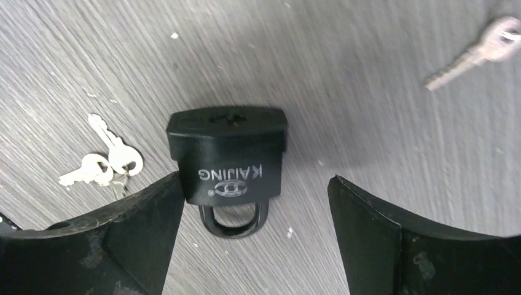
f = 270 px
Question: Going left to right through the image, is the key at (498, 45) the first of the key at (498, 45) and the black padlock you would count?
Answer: no

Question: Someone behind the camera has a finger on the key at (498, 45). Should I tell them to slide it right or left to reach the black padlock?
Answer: left

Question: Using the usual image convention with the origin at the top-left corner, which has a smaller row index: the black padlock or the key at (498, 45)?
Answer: the key

